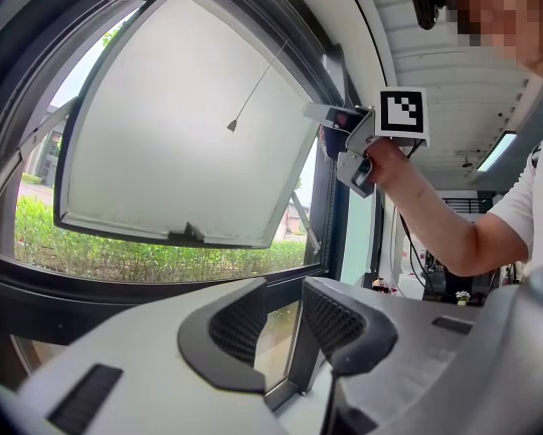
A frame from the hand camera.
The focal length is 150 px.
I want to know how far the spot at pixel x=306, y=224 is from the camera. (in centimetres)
63.2 cm.
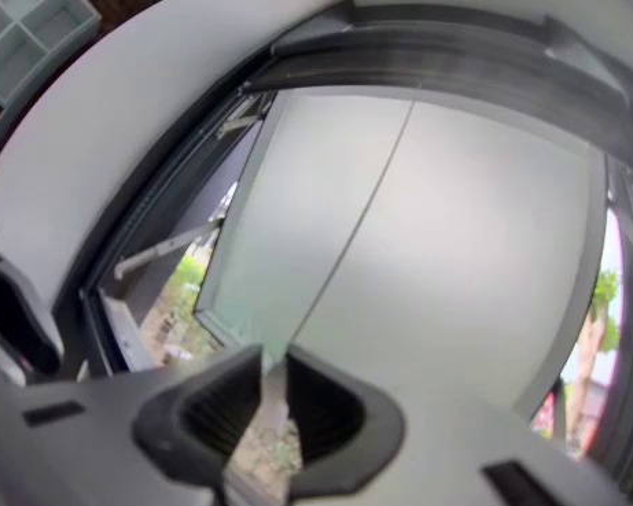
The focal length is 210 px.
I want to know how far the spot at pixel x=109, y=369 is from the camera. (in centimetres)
17.1 cm.
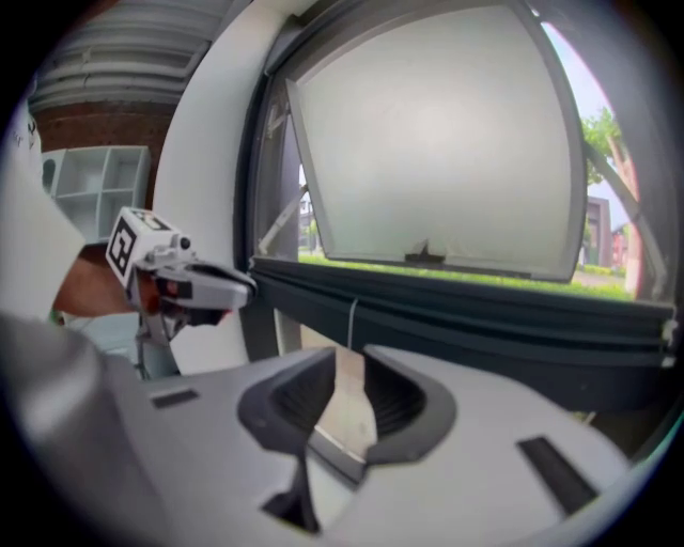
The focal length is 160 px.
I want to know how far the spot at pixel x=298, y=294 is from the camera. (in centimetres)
27.9 cm.
